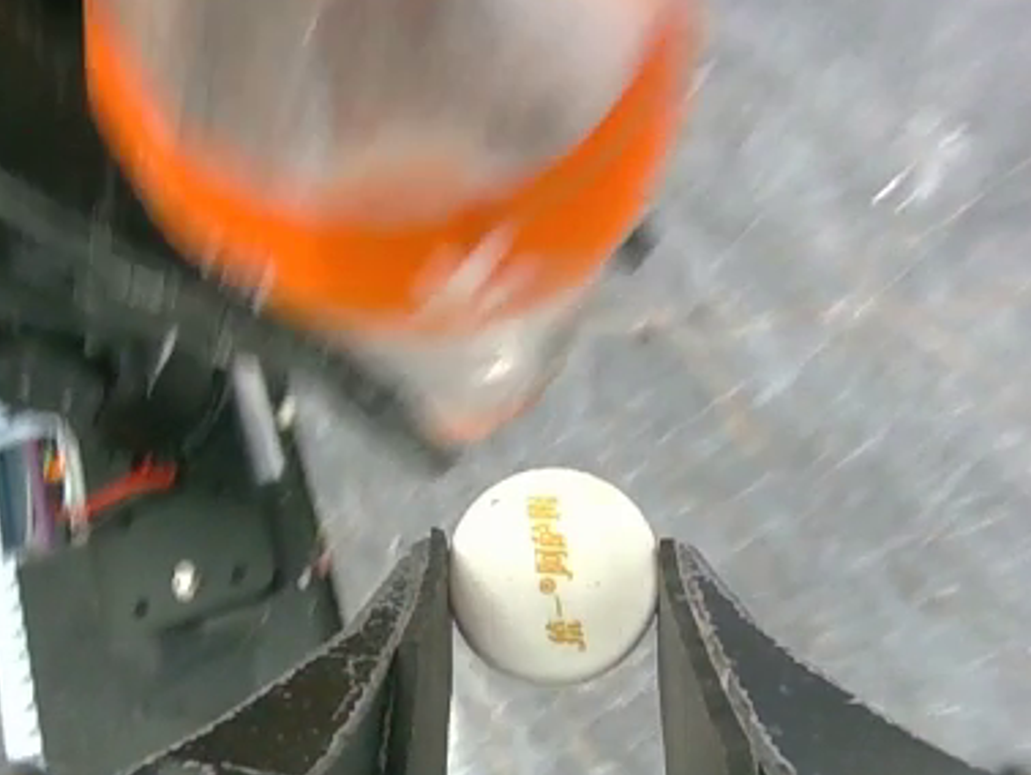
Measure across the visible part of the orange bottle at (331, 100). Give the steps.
True span ≈ 6.0 cm
Edges: (94, 100), (680, 100)
Span in pixels = 680 − 94 = 586 px
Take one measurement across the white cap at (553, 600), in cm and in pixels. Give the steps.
True span ≈ 2.9 cm
Edges: (553, 470), (553, 683)
Span in pixels = 683 − 470 = 213 px
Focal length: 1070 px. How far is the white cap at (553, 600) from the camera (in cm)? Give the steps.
Depth = focal length × true span / span in pixels = 1070 × 2.9 / 213 = 14.6 cm
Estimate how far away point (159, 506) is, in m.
0.440
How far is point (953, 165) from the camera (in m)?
0.514
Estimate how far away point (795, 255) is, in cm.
49.6
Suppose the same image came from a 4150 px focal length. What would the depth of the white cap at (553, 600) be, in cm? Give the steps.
Depth = focal length × true span / span in pixels = 4150 × 2.9 / 213 = 56.5 cm
